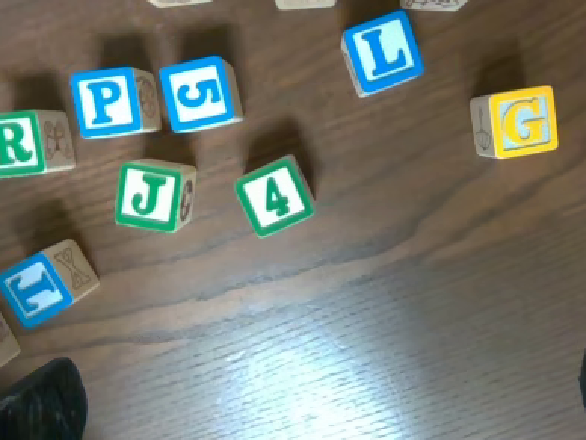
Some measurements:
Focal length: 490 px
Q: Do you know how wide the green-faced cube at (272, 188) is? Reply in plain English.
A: Approximately 32 mm.
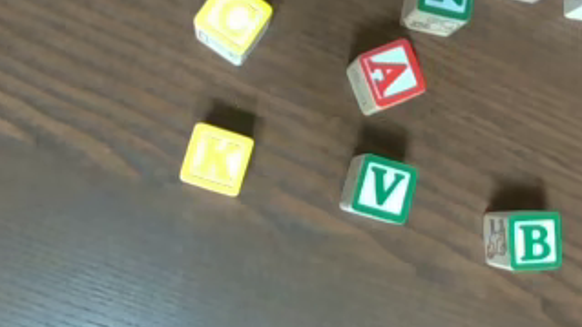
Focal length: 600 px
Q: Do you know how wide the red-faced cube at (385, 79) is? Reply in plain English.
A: Approximately 37 mm.
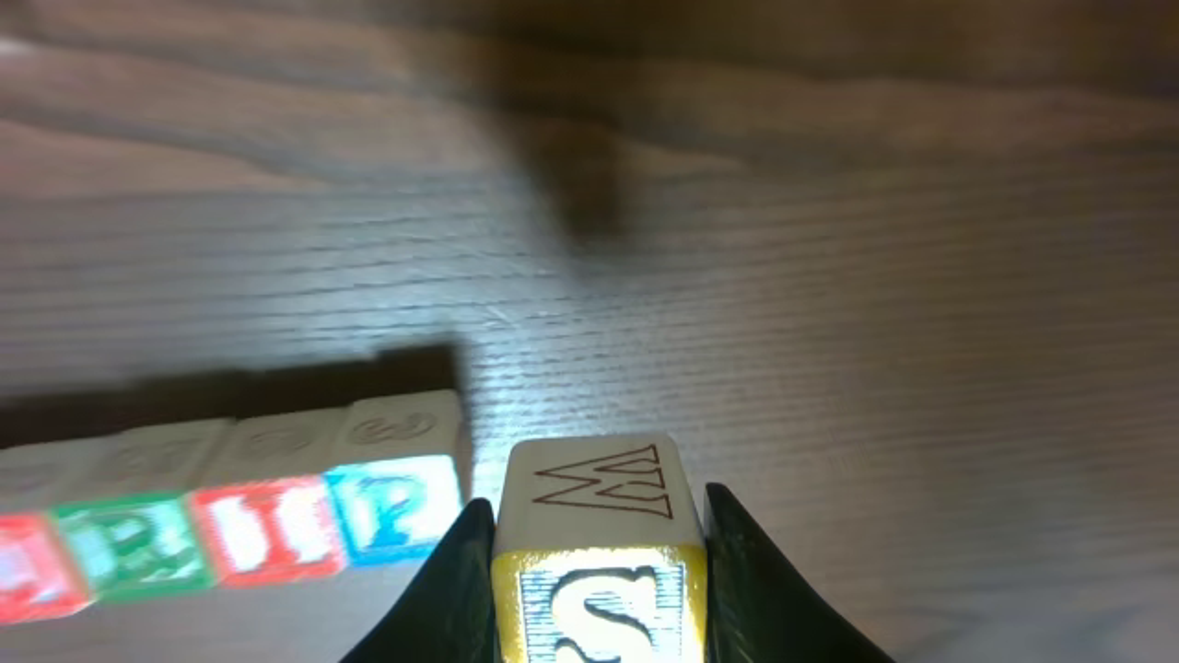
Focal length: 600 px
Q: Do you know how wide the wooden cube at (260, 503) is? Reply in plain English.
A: Approximately 30 mm.
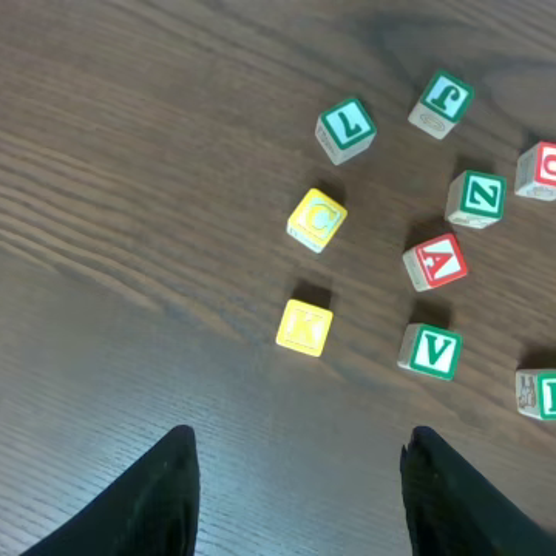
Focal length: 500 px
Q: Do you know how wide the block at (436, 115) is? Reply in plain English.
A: Approximately 30 mm.
